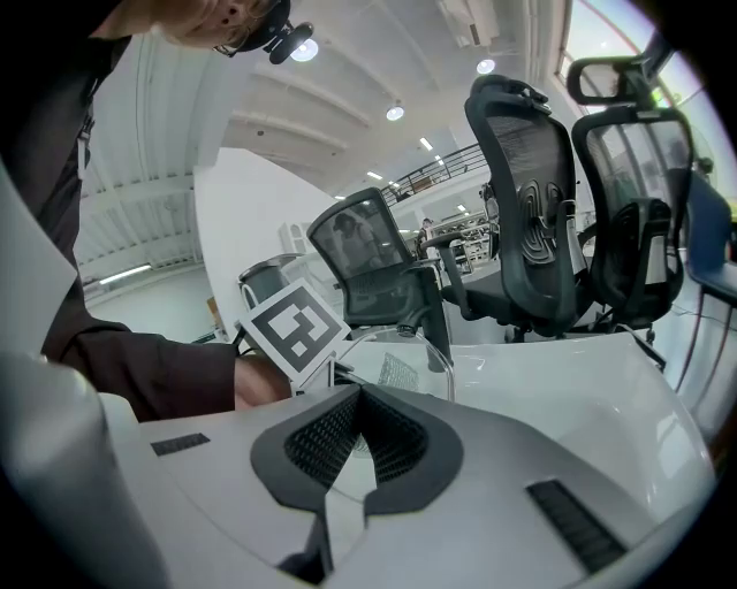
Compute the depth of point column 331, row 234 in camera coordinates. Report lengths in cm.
79.1 cm

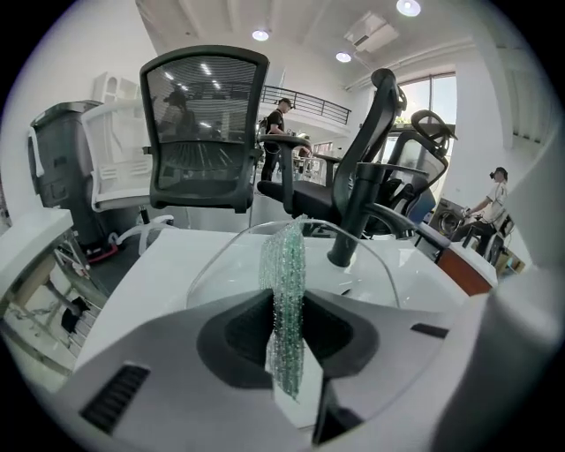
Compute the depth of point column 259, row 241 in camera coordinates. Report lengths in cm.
24.1 cm

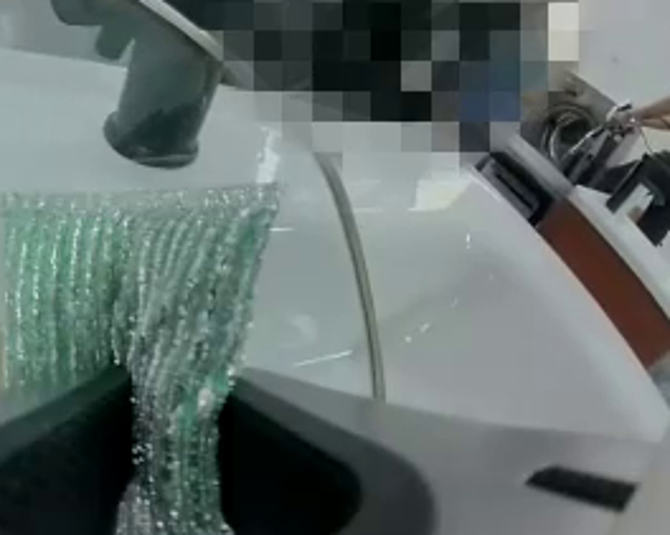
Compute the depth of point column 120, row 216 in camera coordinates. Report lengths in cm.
8.8 cm

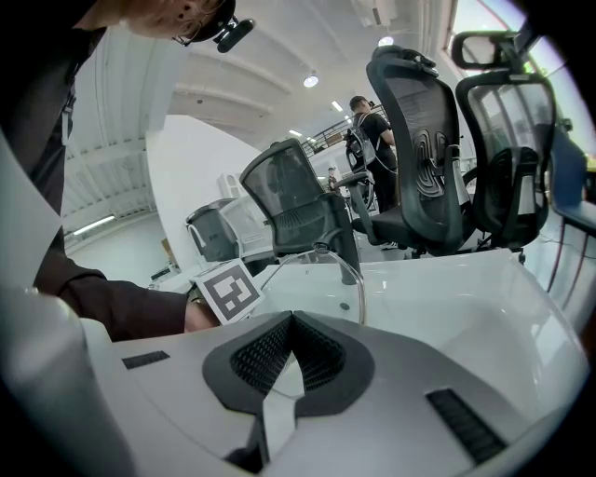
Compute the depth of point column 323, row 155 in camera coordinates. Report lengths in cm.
530.9 cm

